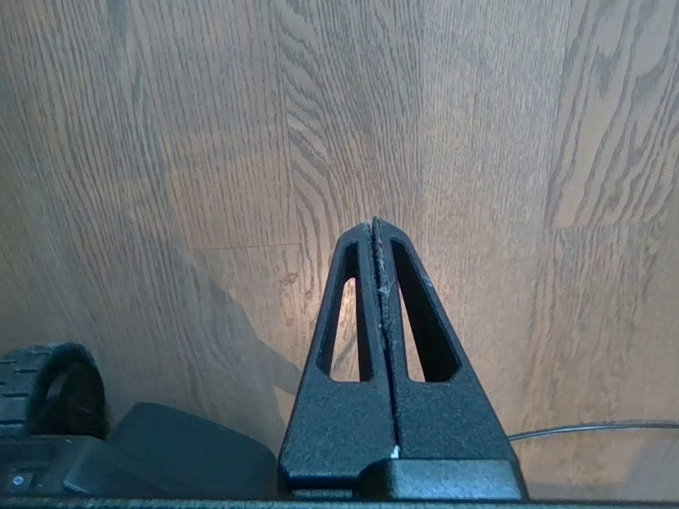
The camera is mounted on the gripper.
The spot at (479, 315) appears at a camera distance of 50.2 centimetres.
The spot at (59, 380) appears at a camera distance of 45.4 centimetres.
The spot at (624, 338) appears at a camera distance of 51.5 centimetres.
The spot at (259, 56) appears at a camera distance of 40.4 centimetres.
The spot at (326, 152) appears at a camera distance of 43.7 centimetres.
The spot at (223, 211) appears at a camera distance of 46.1 centimetres.
